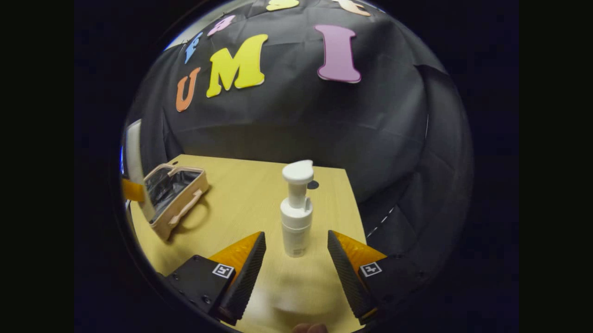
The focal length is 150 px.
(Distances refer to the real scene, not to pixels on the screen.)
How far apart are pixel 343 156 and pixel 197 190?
60.4 centimetres

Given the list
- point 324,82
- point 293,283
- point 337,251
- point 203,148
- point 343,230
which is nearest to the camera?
point 337,251

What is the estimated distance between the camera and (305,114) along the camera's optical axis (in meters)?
0.57

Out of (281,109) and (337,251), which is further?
(281,109)

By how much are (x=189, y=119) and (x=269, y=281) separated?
0.93 m

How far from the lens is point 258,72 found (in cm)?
47.6

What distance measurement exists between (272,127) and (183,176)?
0.44 m

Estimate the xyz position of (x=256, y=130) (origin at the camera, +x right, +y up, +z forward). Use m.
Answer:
(-0.181, 0.258, 0.645)

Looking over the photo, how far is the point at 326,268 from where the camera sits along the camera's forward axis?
254mm

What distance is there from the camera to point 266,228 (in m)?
0.35

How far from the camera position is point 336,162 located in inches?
26.79

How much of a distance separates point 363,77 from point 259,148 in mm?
601

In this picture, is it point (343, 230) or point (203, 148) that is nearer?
point (343, 230)

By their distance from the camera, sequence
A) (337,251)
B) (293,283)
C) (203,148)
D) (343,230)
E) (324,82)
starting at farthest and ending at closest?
1. (203,148)
2. (324,82)
3. (343,230)
4. (293,283)
5. (337,251)

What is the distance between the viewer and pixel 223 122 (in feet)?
2.10

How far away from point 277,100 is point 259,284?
0.69 meters

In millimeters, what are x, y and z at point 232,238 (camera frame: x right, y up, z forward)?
(-150, -156, 314)

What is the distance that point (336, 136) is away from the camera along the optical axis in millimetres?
610

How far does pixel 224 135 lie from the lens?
0.68 meters

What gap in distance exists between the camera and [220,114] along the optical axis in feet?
2.02

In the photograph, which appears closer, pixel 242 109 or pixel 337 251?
pixel 337 251

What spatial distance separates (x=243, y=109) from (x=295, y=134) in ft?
0.90

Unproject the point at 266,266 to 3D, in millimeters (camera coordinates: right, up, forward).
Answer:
(-60, -197, 257)
